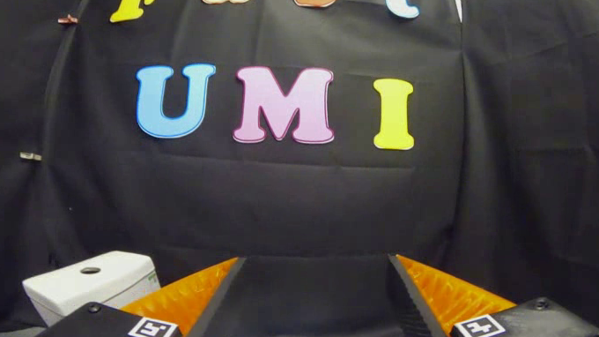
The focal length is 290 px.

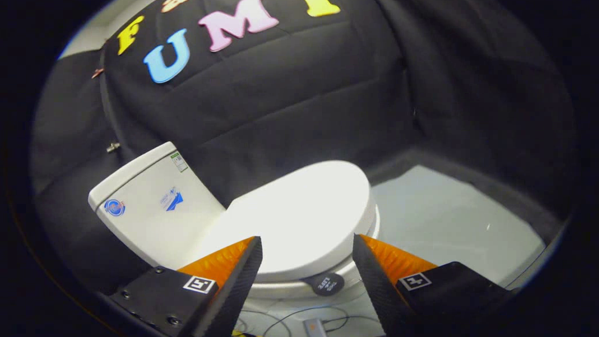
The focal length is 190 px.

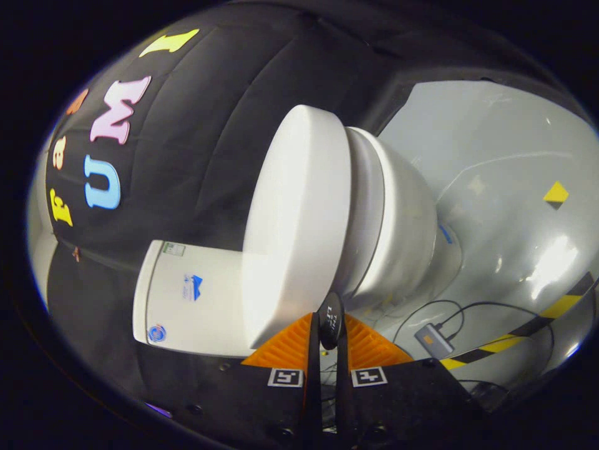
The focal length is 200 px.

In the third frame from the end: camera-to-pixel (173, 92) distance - 97.6 cm
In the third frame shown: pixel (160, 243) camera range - 47.9 cm
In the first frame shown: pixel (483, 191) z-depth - 87.5 cm
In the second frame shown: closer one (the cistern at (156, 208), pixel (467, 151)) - the cistern at (156, 208)
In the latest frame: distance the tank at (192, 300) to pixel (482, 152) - 77.8 cm
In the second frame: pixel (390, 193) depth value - 81.4 cm
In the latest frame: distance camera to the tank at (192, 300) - 39.8 cm
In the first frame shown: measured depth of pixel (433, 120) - 100.1 cm
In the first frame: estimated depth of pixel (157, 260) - 95.4 cm
